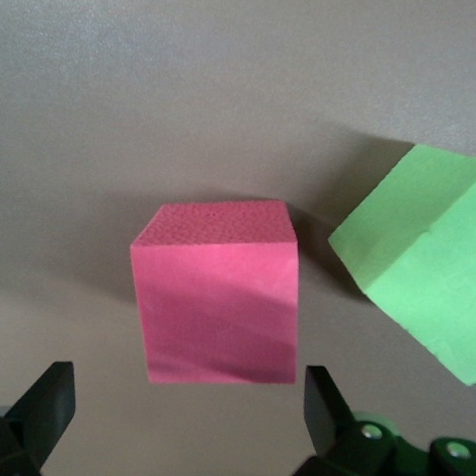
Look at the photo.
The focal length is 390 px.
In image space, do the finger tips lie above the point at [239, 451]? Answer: yep
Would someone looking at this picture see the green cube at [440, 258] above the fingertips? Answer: yep
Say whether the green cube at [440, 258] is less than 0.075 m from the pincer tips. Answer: nope
